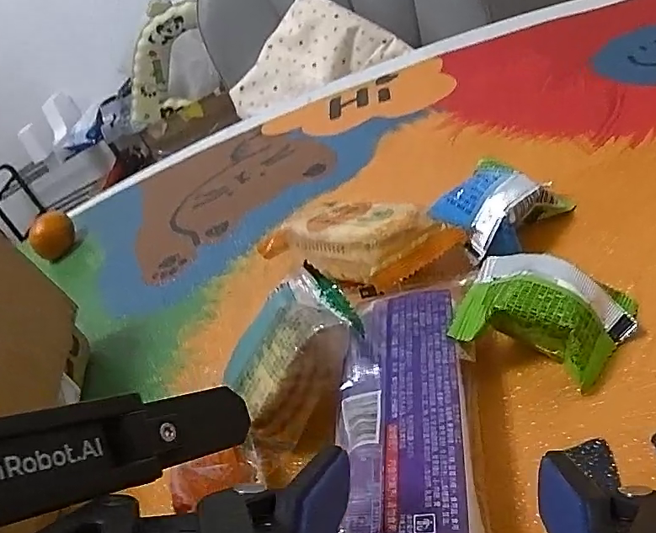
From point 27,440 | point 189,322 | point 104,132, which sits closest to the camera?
point 27,440

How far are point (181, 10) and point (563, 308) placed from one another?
1.540 meters

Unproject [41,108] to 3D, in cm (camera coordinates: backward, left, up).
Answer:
(-209.6, 106.5, 58.3)

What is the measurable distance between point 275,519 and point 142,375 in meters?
0.247

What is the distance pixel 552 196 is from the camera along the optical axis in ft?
0.853

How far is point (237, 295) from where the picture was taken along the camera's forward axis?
34.0cm

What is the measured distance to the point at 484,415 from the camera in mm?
211

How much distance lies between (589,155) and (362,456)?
19.7cm

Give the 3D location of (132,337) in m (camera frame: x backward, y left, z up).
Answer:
(-0.360, 0.117, -0.040)

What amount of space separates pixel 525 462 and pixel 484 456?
0.014m

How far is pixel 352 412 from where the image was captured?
0.202m

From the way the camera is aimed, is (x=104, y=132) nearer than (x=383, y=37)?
No

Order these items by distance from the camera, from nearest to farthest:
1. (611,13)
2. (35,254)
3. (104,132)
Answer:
(611,13) → (35,254) → (104,132)

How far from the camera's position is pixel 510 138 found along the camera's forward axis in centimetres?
33.4

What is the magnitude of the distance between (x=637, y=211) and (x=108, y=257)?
37.1 cm

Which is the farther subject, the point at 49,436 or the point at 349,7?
the point at 349,7

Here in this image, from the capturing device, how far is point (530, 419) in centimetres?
20.1

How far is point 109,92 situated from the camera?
204.3cm

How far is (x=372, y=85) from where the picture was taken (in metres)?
0.475

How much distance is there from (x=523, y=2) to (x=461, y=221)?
5.836 ft

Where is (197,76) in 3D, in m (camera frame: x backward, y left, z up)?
(-1.712, 0.382, 0.537)

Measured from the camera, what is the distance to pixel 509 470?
7.50 inches

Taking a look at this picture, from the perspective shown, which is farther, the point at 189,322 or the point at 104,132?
the point at 104,132
